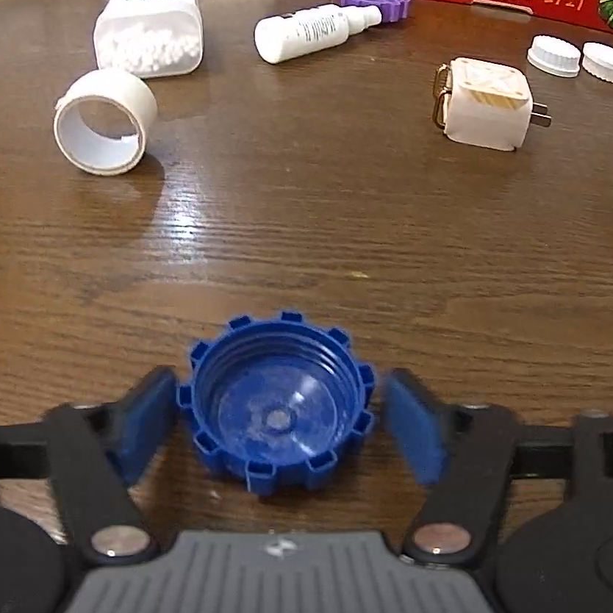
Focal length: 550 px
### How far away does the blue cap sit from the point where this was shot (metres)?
Around 0.155 metres.

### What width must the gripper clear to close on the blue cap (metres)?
Close to 0.050 metres.

